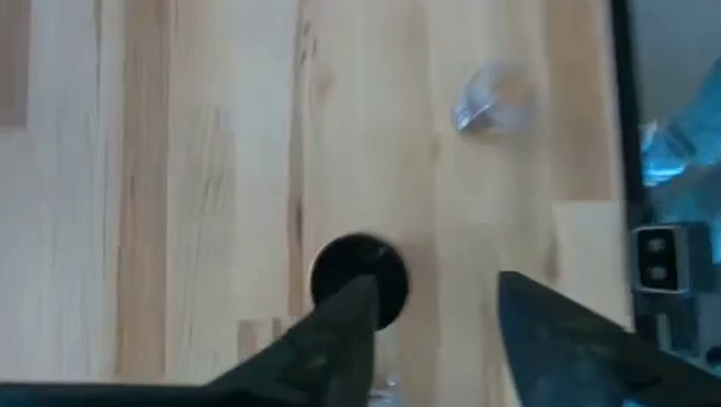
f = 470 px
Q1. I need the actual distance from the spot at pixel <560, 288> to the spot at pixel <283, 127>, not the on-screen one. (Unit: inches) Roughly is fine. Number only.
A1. 9

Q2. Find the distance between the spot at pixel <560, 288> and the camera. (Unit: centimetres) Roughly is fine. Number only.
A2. 32

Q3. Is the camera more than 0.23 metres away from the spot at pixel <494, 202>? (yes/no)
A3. Yes.

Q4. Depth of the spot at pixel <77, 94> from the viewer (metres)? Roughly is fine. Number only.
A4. 0.32

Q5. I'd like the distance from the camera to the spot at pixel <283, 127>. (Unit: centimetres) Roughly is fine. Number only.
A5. 32

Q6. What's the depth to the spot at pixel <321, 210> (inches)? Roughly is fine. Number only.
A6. 13

